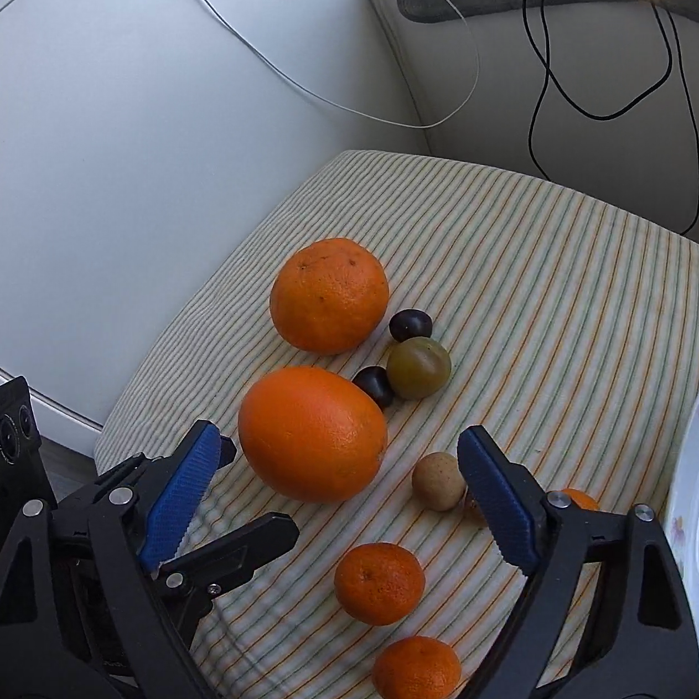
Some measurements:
Query: Tell me the width of the large orange at column 312, row 434 in the real world.
Result: about 0.067 meters
Query: Report the depth value at the large orange at column 312, row 434.
Result: about 0.133 meters
